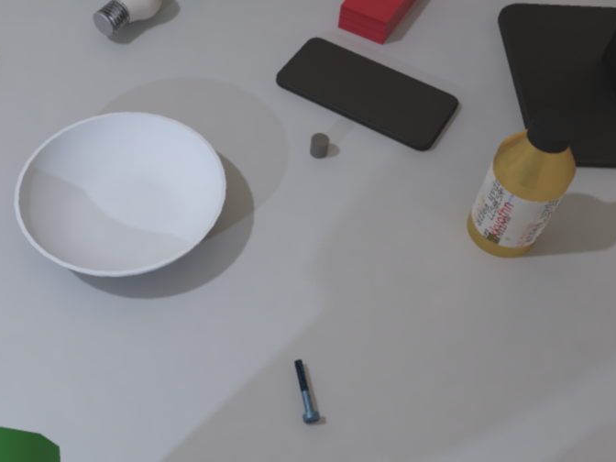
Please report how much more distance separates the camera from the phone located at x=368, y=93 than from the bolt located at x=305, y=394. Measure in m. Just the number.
0.178
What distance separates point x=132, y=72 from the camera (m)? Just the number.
0.673
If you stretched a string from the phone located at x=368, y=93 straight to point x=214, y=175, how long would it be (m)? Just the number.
0.184
